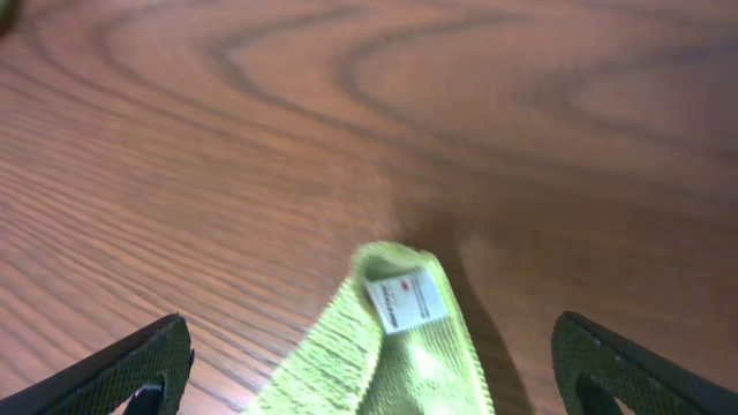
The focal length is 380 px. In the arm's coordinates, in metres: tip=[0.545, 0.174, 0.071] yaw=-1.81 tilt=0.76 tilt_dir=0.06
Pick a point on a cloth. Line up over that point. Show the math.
Cloth: at (358, 370)
Going straight down, the gripper lands at: (405, 334)
Error right in the image ≈ -0.015 m
Error up in the image ≈ -0.013 m
Image right, in the arm's axes = (cos(yaw), sin(yaw)) = (cos(-1.81), sin(-1.81)) = (-0.237, -0.972)
Image up, in the arm's axes = (-sin(yaw), cos(yaw)) = (0.972, -0.237)
Move = error right * image right + error up * image up = -0.015 * (-0.237, -0.972) + (-0.013) * (0.972, -0.237) = (-0.009, 0.018) m
Goal = tip + move = (0.545, 0.174) + (-0.009, 0.018) = (0.536, 0.192) m
Length of the move = sqrt((-0.009)^2 + 0.018^2) = 0.02012 m
Lined up before the move (within 0.02 m)? 0.02012 >= 0.02, so no
